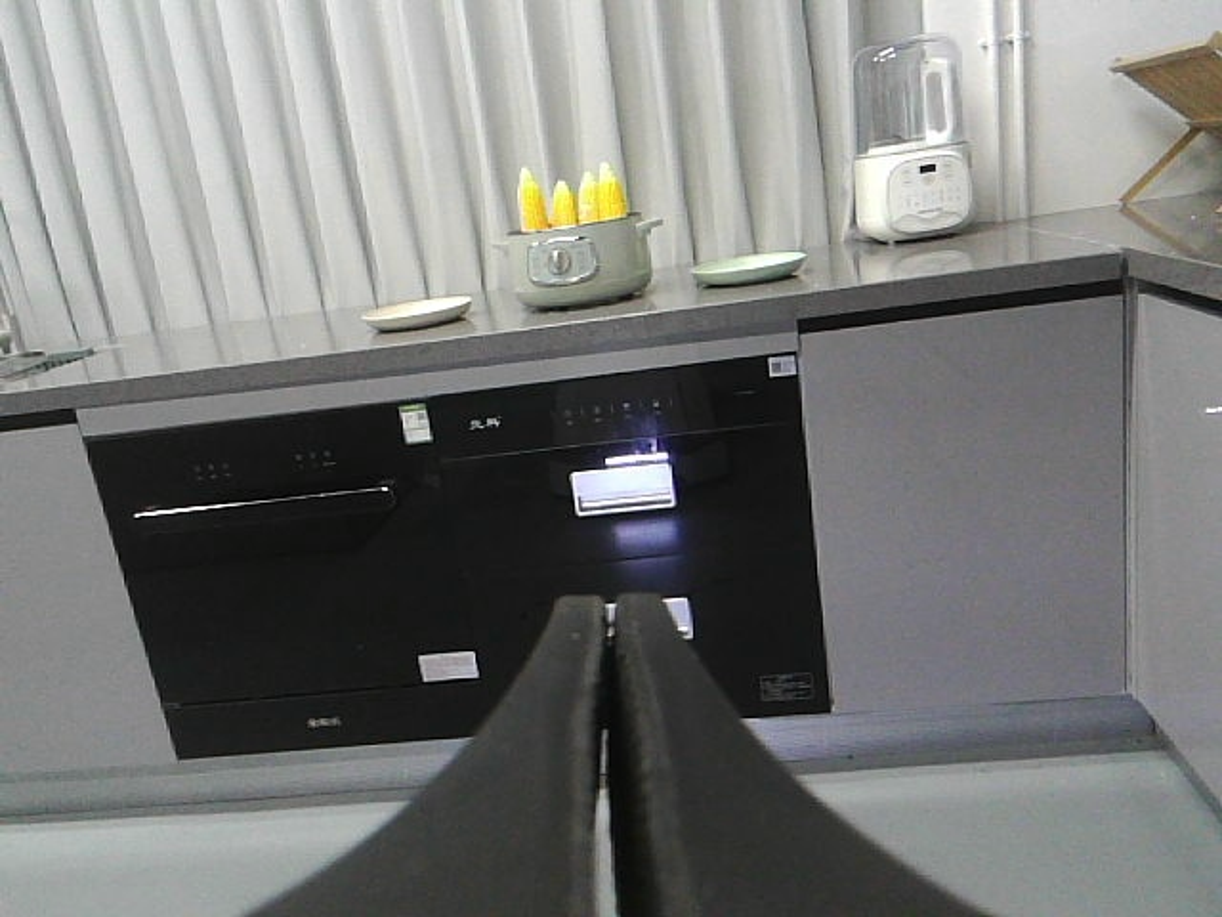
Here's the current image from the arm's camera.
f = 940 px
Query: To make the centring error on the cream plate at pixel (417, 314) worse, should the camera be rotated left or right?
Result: Right
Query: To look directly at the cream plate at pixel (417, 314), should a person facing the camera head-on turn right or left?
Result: Right
